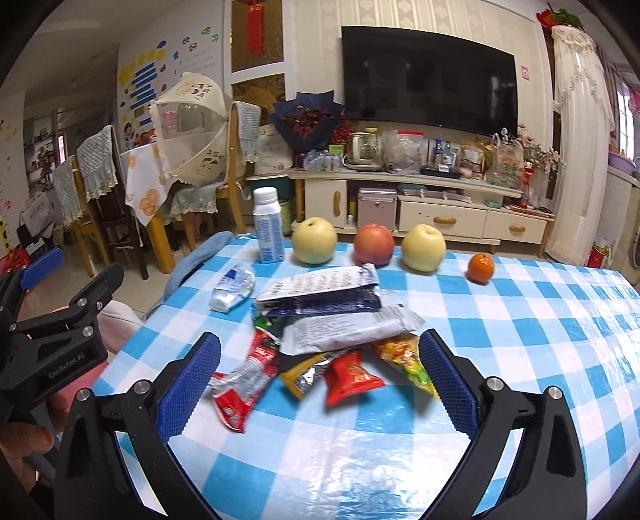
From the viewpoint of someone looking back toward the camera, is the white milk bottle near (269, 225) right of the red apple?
yes
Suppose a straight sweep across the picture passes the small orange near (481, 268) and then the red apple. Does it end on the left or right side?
left
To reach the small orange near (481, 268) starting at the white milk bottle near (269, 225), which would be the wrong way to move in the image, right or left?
left
